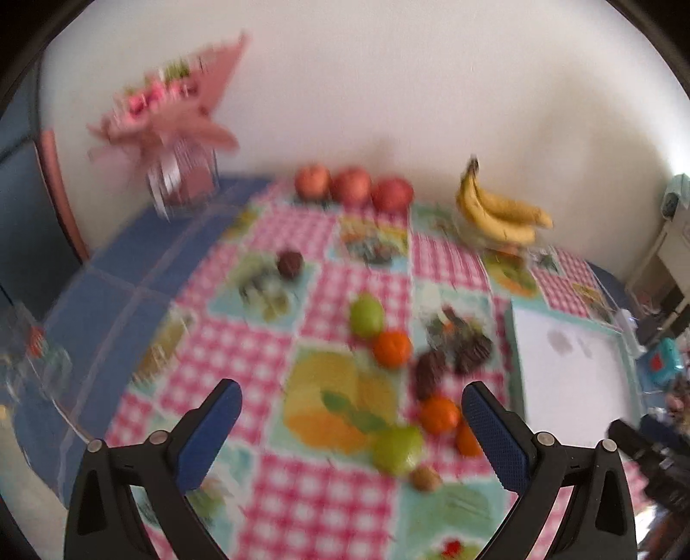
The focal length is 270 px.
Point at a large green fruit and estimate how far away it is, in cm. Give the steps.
Location: (367, 315)
Opposite edges: (367, 293), (367, 338)
Size in pixels = 338 − 293 = 45 px
Real size ≈ 4.7 cm
Depth = focal length × real size ÷ size in pixels = 270 × 4.7 ÷ 45 = 28.2 cm
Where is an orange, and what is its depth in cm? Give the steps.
Location: (391, 349)
Opposite edges: (372, 349), (412, 349)
Size in pixels = 412 − 372 = 40 px
Real size ≈ 3.8 cm
Depth = focal length × real size ÷ size in pixels = 270 × 3.8 ÷ 40 = 25.6 cm
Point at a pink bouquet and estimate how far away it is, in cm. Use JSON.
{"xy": [161, 121], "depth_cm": 21.9}
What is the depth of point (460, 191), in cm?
38.5
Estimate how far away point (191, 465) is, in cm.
5.9
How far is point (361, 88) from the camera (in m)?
0.364
